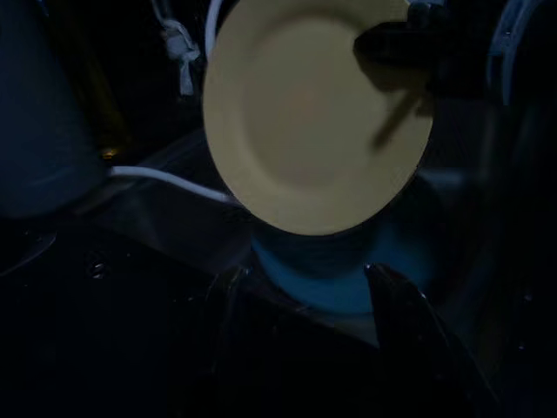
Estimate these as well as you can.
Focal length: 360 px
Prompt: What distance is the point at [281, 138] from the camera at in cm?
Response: about 27.0cm

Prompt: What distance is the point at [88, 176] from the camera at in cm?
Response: about 37.8cm

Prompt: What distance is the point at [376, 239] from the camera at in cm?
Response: about 37.4cm

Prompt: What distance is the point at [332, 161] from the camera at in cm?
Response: about 25.6cm

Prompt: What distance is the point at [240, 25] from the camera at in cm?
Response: about 26.4cm

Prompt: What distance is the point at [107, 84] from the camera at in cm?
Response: about 42.6cm

